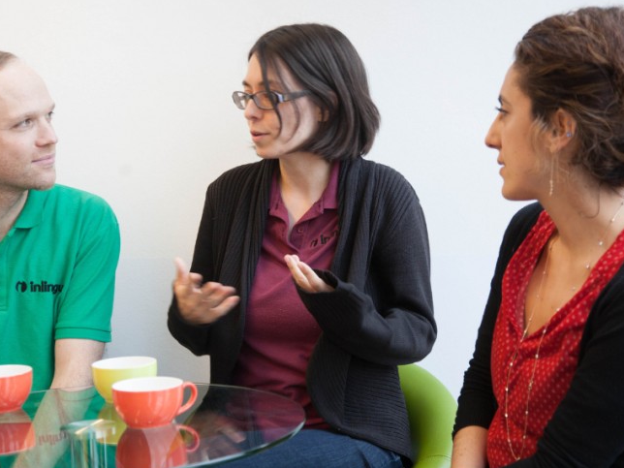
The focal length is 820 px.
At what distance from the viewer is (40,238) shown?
203 cm

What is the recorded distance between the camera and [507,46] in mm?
2288

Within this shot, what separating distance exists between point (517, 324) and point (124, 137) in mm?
1281

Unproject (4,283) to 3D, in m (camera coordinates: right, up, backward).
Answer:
(-0.75, -0.12, -1.98)

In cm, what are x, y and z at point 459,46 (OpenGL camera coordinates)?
(41, 53, -228)

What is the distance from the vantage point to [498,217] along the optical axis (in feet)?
7.66

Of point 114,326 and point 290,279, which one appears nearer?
point 290,279

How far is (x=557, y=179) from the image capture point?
4.51 feet

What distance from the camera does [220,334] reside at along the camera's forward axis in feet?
6.27

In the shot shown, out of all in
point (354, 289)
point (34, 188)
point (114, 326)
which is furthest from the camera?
point (114, 326)

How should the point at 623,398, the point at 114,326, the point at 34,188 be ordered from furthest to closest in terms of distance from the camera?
the point at 114,326
the point at 34,188
the point at 623,398

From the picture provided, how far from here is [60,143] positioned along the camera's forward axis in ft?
7.51

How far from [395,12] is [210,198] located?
0.75 metres

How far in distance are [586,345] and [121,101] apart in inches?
58.2

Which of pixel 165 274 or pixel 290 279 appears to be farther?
pixel 165 274

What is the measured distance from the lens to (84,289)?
201cm

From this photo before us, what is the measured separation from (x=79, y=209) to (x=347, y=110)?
2.41ft

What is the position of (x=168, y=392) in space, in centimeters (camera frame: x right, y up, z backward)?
(-24, -26, -133)

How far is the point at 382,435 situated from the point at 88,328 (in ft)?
2.47

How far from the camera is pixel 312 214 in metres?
1.93

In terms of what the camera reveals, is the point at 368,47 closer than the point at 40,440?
No

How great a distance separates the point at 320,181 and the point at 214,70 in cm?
53

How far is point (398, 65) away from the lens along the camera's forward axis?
2.28 m
